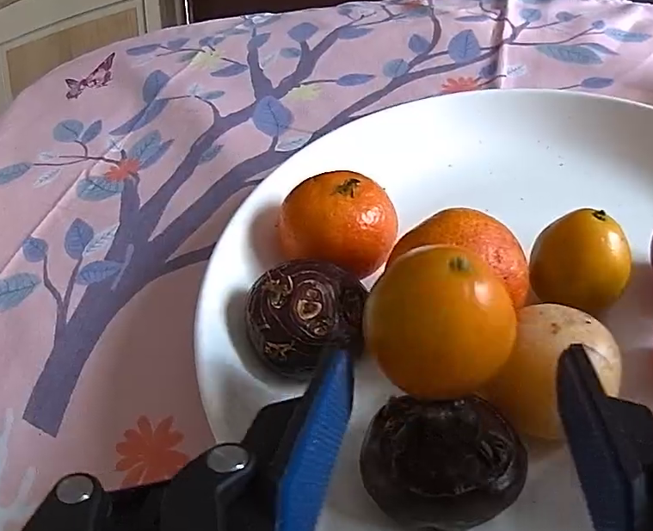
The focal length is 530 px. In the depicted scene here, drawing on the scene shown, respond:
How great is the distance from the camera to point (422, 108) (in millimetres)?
255

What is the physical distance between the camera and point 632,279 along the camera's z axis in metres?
0.185

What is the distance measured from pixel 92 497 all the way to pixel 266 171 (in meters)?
0.229

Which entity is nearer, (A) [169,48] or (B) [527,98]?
(B) [527,98]

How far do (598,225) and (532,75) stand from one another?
0.210m

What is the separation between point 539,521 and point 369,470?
51 millimetres

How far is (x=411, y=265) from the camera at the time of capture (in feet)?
0.425

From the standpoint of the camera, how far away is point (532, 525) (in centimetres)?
12.8

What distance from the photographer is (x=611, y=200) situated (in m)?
0.221

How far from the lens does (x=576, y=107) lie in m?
0.245

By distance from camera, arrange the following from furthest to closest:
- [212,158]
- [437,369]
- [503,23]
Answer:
1. [503,23]
2. [212,158]
3. [437,369]

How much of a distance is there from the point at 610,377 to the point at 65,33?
124.4 centimetres

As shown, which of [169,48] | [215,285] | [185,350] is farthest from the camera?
[169,48]

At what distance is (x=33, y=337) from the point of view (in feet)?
0.749

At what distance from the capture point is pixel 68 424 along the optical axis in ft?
0.630

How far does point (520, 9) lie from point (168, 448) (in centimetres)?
44.3

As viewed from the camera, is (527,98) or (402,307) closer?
(402,307)

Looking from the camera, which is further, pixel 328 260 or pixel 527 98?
pixel 527 98

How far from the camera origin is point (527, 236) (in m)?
0.217

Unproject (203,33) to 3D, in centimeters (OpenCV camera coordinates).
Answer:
(-13.1, -22.2, 47.9)

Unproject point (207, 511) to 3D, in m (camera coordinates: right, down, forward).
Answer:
(-0.019, 0.036, 0.072)

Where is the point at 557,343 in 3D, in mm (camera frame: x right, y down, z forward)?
(62, 22, 134)

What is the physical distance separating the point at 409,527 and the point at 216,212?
0.614 ft
